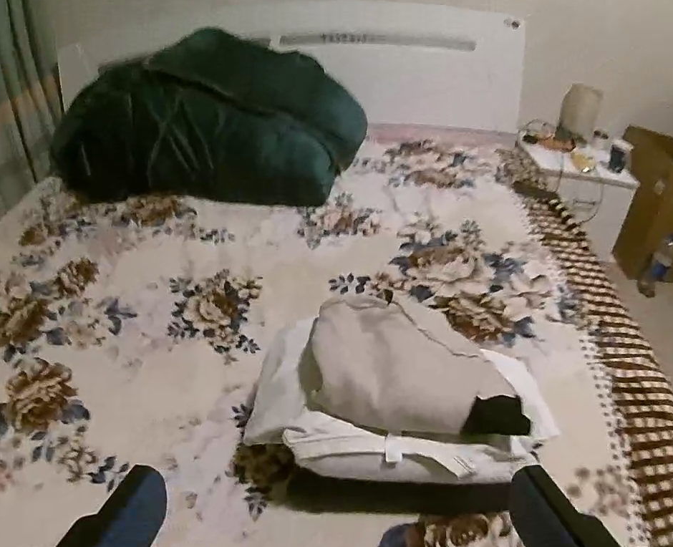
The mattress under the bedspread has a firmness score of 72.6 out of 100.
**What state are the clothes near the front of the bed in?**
Folded and stacked

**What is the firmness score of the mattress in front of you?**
The mattress has a firmness score of 72.6 out of 100.

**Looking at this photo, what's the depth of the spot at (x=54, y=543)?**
42.5 cm.

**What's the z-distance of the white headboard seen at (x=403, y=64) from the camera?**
143.3 cm.

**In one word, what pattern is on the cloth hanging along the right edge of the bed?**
Checkered

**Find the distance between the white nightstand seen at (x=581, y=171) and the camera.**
139.9 cm.

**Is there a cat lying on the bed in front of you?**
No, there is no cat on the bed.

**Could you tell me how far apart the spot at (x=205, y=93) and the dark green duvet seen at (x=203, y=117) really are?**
9.3 cm.

